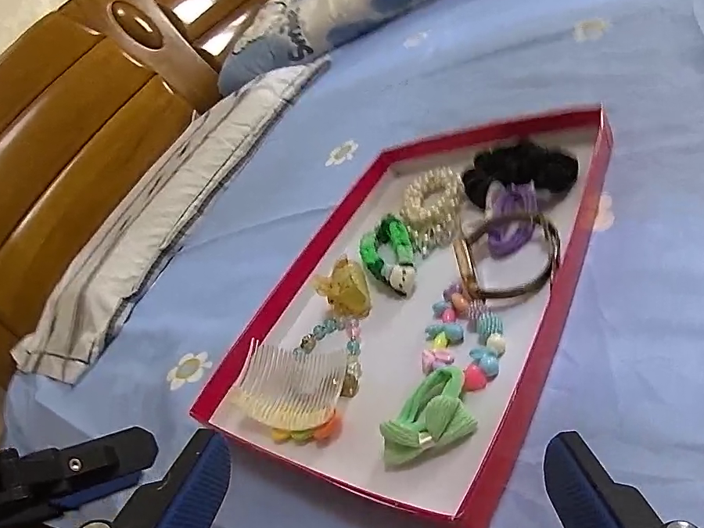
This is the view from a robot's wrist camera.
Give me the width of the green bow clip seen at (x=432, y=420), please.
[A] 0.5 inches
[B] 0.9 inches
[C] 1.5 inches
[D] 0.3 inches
C
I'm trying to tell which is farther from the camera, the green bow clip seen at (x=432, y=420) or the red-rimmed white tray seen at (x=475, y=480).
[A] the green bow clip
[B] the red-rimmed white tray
A
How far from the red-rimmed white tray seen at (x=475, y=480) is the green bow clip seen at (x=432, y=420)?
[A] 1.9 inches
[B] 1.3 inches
A
